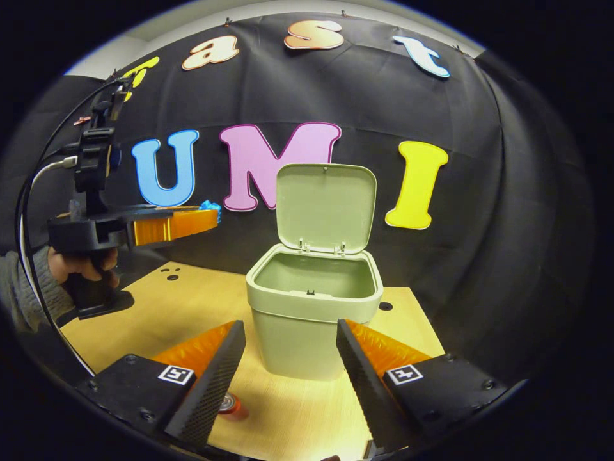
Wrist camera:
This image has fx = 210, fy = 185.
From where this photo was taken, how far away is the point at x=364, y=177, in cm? 33.4
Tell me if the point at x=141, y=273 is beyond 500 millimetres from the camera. Yes.
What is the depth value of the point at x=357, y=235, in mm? 384
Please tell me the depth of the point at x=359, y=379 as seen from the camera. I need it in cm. 7.7
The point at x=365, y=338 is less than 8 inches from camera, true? Yes.
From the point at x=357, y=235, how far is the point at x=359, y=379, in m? 0.323
